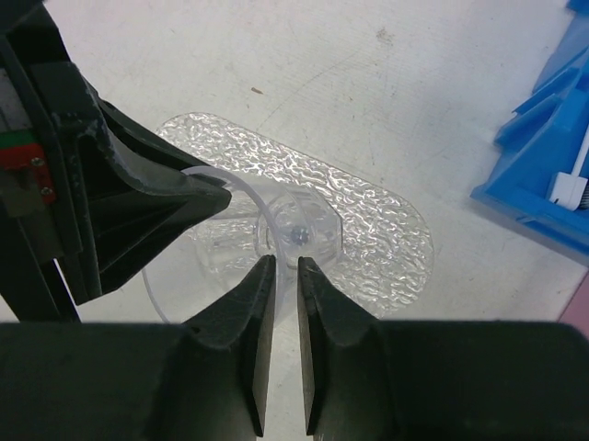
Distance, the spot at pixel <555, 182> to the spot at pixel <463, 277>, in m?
The distance is about 0.107 m.
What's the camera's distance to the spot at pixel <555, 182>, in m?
Looks like 0.292 m.
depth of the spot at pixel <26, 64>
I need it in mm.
I'd estimate 85 mm.
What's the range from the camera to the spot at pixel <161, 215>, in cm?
15.7 cm from the camera.
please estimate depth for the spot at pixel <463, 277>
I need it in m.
The spot at pixel <463, 277> sits about 0.311 m away.
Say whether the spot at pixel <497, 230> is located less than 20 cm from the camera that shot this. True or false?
False.
